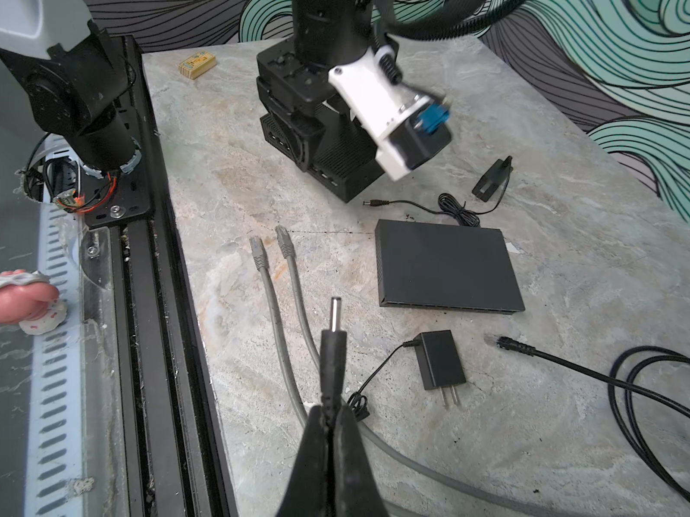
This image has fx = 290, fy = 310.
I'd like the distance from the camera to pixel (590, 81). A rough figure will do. It's roughly 56 cm from the lens.
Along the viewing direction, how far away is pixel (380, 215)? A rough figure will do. 40 cm from the camera.
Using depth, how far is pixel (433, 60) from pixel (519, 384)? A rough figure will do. My estimate is 59 cm.
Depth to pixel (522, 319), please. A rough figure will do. It's about 35 cm away.
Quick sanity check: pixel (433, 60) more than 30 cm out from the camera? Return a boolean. True
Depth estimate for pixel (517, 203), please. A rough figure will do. Approximately 45 cm.
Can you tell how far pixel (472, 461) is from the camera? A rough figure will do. About 28 cm.
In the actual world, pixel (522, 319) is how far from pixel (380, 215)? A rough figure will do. Roughly 21 cm.
